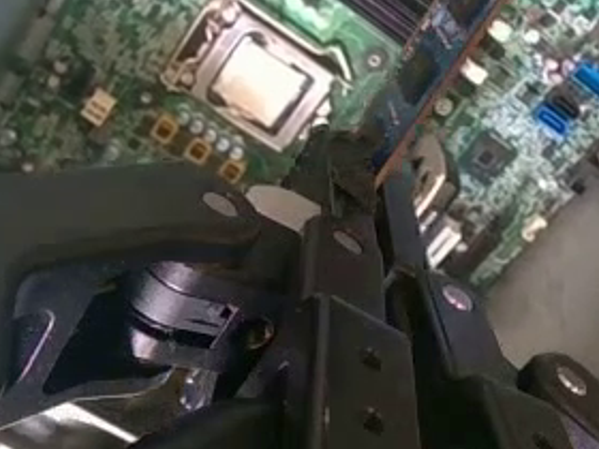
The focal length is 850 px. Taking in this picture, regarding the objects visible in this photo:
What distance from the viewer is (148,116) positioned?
0.398 meters

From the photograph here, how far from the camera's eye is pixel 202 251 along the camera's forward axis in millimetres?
106

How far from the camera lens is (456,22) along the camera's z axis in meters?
0.155

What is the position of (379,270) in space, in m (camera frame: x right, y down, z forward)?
(0.012, 0.007, 0.124)

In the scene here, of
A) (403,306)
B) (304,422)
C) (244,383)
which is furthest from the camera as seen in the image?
(403,306)

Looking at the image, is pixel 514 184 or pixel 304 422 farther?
pixel 514 184

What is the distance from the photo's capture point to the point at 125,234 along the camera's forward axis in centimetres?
9.6

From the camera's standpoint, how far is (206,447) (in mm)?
79

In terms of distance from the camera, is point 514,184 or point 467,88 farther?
point 514,184

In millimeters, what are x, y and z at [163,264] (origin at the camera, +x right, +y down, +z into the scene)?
(-16, 5, 102)

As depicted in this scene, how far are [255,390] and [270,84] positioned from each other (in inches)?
11.61

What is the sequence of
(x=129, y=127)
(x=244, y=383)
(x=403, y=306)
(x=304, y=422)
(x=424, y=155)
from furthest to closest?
(x=129, y=127) > (x=424, y=155) > (x=403, y=306) > (x=244, y=383) > (x=304, y=422)

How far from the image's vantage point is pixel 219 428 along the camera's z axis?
82 mm

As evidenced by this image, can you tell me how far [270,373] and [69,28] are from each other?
318mm

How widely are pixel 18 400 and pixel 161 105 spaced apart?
31.7cm

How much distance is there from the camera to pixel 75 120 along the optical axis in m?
0.400

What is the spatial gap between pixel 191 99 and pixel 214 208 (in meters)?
0.293

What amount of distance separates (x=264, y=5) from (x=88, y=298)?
0.295 metres

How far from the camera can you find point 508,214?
412 mm

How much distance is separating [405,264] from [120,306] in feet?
0.161

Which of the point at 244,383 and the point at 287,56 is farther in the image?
the point at 287,56

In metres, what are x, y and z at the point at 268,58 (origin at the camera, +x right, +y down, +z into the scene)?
(-0.014, -0.074, 0.379)

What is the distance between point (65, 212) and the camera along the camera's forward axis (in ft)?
0.307
